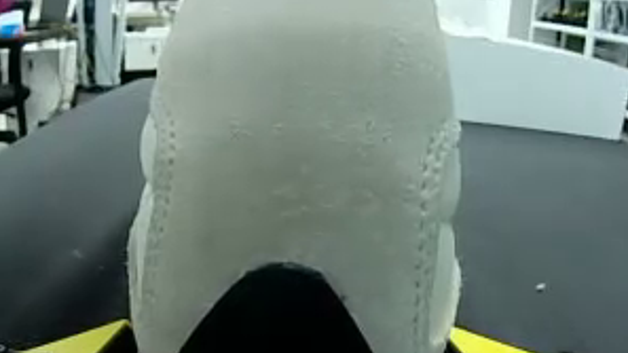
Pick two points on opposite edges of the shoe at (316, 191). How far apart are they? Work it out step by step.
Physical span ≈ 6.1 cm
Opposite edges: (145, 179), (457, 202)
Apparent span = √((457 - 145)² + (202 - 179)²) = 313 px
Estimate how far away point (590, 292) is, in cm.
17.4
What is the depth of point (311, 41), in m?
0.079
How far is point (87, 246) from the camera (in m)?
0.195
